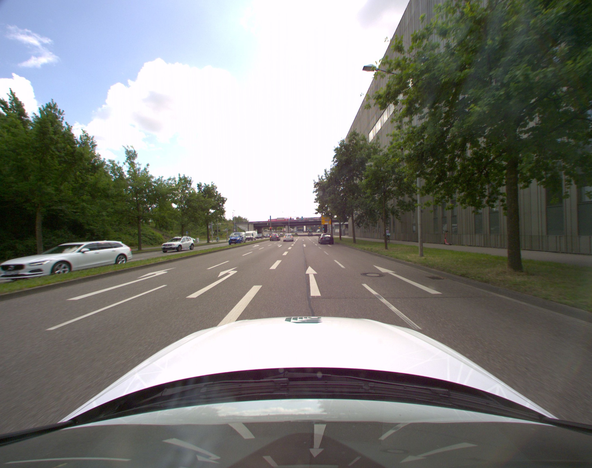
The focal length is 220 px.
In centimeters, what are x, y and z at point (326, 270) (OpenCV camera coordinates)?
(106, 151, 894)

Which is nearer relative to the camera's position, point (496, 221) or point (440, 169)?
point (440, 169)

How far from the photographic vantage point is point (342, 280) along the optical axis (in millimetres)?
6969

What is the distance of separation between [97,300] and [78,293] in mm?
1222

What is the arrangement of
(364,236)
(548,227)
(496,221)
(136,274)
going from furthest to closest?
1. (364,236)
2. (496,221)
3. (548,227)
4. (136,274)

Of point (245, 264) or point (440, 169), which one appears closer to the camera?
point (440, 169)

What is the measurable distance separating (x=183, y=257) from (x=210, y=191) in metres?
34.4

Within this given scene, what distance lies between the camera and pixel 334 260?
12.0m

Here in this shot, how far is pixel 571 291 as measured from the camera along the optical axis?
4.62 metres

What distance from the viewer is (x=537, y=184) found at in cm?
912

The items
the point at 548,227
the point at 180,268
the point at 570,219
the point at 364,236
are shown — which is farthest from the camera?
the point at 364,236

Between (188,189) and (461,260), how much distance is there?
35.9m

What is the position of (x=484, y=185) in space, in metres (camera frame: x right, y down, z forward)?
(8.46, -2.14, 10.14)

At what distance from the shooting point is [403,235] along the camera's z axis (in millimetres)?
28518

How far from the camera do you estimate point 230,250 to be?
20.7 m

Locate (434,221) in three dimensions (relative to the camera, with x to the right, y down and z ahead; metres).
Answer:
(13.20, -1.07, 21.76)

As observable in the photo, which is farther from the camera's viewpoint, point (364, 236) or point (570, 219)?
point (364, 236)

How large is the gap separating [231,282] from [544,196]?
16.3 m

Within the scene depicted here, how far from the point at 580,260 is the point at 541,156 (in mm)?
4444

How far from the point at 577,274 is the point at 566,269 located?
1.13 metres

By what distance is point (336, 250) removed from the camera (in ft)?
63.0

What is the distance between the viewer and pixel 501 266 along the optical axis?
22.0ft

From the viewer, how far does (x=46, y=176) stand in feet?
51.3
